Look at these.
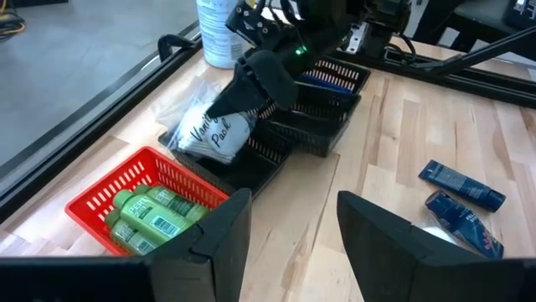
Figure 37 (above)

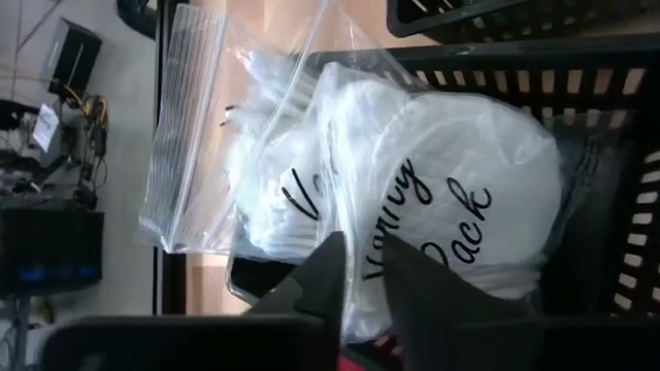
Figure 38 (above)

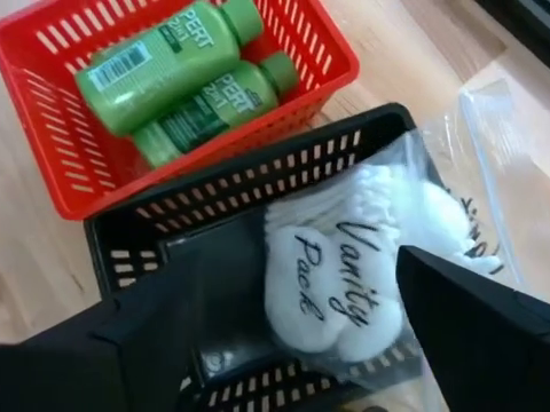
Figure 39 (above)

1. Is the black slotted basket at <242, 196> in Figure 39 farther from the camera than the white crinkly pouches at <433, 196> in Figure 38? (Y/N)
Y.
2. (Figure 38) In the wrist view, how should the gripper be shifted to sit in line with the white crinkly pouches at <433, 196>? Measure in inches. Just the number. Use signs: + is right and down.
(+0.8, -0.7)
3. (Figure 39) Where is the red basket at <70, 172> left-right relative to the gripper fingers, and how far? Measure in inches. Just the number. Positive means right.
-4.3
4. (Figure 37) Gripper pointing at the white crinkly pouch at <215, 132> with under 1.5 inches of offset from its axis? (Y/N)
N.
